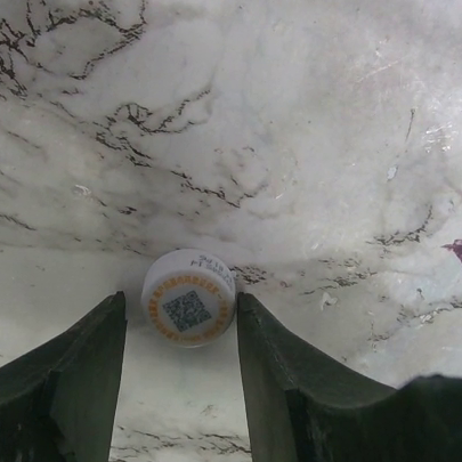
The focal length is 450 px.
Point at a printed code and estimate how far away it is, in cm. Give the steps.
Position in the image: (186, 311)
Edge pixels: (171, 319), (203, 303)
Size in the image = √((203 - 171)² + (319 - 303)²) = 36 px
True size ≈ 1.1 cm
Depth = focal length × true size / size in the image = 450 × 1.1 / 36 = 13.8 cm
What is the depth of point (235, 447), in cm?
18.0
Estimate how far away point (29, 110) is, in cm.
12.8
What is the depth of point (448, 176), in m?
0.133
